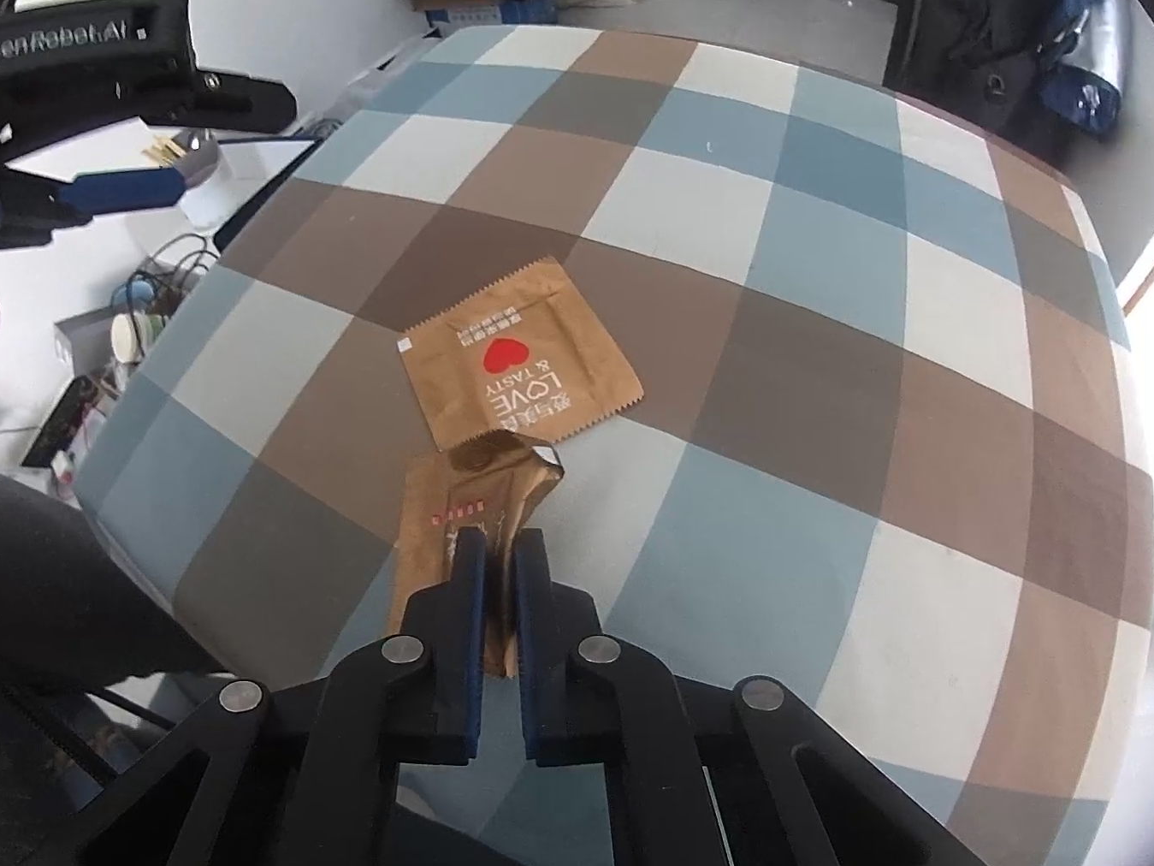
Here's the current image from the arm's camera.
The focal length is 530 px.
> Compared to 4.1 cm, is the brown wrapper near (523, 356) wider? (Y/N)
Y
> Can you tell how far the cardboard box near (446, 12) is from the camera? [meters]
Roughly 1.088 m.
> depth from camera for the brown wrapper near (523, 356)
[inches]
The brown wrapper near (523, 356) sits about 6.3 in away.
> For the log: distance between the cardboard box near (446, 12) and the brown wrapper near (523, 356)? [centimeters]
Looks like 138.3 cm.
